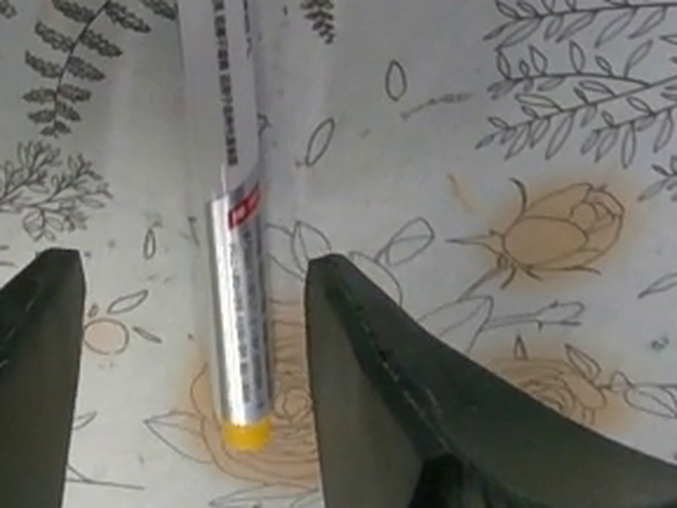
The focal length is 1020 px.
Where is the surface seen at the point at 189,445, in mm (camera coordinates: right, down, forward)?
(-29, 36, 194)

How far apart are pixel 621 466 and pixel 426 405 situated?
17 millimetres

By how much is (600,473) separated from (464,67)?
88mm

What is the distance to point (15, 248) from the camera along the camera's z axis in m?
0.165

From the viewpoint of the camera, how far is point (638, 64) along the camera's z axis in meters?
0.155

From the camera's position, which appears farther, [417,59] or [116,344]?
[116,344]

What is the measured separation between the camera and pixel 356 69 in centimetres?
15.1

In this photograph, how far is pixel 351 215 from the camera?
16.7 centimetres

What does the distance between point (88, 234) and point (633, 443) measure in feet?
0.355

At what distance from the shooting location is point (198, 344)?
180 mm

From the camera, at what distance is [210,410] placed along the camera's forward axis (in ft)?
0.622

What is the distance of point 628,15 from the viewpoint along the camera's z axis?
0.491 ft

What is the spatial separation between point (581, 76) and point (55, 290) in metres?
0.084

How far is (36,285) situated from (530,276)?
3.43 inches

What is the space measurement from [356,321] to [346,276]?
0.019 m

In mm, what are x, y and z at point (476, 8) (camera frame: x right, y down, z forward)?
(19, -35, 147)

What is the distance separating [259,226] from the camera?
0.157 meters

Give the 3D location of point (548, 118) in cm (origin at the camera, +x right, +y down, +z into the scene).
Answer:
(3.1, -2.1, 15.9)

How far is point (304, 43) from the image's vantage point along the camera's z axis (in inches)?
5.81
